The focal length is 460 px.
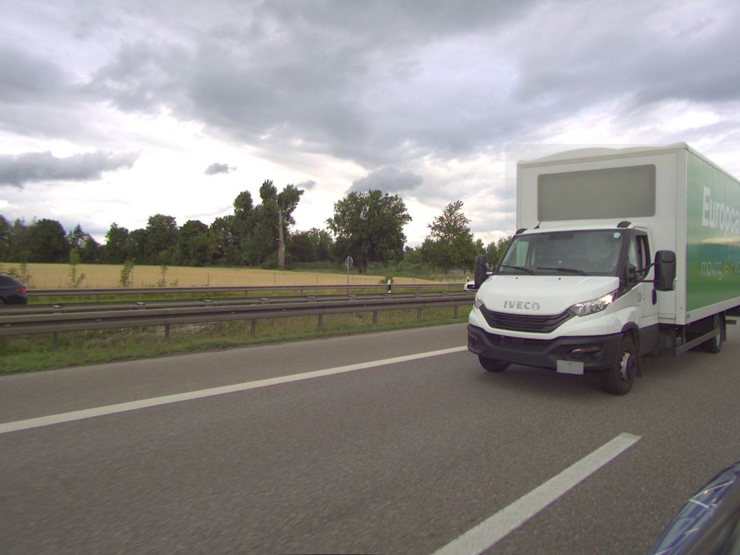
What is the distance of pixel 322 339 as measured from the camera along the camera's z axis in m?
10.2

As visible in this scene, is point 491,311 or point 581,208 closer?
point 491,311

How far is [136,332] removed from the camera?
11907 mm

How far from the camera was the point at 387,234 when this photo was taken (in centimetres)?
7404

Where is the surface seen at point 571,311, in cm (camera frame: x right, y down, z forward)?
(252, 41, 599)

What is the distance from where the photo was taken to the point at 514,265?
766 centimetres

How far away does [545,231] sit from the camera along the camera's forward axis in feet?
25.0

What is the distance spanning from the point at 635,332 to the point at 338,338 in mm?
5968

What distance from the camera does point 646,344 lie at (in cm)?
650

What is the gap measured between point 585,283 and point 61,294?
2154 cm

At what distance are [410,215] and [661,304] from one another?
2886 inches

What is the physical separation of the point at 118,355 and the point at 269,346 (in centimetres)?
275

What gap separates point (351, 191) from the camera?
7680cm

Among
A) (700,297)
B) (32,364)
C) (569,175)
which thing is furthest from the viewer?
(569,175)

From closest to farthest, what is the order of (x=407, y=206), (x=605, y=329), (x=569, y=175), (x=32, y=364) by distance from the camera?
1. (x=605, y=329)
2. (x=32, y=364)
3. (x=569, y=175)
4. (x=407, y=206)

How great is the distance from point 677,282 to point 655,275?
0.49 metres

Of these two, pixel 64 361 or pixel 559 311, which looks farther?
pixel 64 361

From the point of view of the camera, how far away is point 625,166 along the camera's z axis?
7556 millimetres

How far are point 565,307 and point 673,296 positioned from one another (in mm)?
2294

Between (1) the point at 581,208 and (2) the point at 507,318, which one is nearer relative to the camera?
(2) the point at 507,318

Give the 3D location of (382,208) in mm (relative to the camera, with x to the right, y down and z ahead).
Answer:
(1931, -10585, 73612)

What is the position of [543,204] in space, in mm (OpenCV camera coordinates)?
(3108, -1269, 8548)

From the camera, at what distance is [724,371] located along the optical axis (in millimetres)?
7573
